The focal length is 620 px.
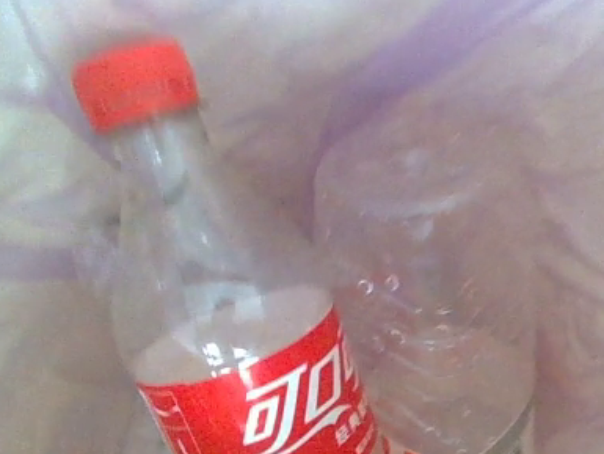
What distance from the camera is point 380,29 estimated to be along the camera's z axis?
14.4 centimetres

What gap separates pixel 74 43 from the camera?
0.159 m

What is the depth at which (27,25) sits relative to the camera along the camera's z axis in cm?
15.3

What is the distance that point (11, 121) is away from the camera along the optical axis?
16.4 centimetres

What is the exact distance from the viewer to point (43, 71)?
160 mm

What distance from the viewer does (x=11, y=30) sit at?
0.502 feet

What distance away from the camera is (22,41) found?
0.155 meters

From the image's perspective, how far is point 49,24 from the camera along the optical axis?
0.155m
